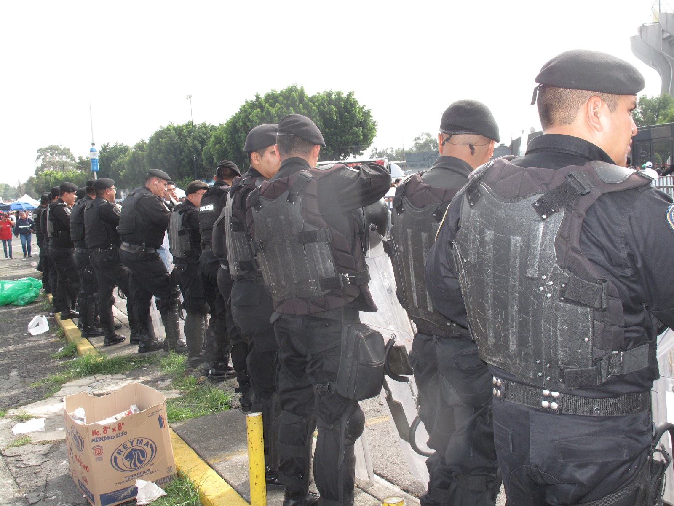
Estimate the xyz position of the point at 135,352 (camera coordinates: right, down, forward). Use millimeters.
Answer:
(-2469, 1218, 6871)

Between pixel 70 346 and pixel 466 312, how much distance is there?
6596 millimetres

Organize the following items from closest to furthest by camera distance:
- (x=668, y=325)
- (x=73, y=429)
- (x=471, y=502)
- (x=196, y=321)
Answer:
(x=668, y=325) < (x=471, y=502) < (x=73, y=429) < (x=196, y=321)

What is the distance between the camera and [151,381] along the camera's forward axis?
570 centimetres

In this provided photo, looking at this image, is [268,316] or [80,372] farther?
[80,372]

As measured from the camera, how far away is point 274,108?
144ft

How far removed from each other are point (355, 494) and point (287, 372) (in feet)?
2.85

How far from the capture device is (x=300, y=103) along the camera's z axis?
4416 centimetres

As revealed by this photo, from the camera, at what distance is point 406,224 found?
2.71 meters

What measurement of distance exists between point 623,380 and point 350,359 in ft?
4.38

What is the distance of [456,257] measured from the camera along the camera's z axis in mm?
1912

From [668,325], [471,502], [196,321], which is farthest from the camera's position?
[196,321]

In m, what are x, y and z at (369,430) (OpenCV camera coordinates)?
(0.25, 1.35, 4.29)

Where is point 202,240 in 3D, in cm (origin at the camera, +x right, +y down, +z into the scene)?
(-130, -12, 543)

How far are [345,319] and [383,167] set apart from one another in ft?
2.66

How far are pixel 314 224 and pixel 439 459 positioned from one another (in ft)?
4.14

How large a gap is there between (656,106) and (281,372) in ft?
164

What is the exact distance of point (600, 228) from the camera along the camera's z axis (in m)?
1.54

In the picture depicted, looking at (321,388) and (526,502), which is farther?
(321,388)

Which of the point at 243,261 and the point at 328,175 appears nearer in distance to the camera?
the point at 328,175

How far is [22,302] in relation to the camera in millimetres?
11305

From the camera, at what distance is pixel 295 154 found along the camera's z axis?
10.3 feet

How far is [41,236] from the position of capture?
12.3m
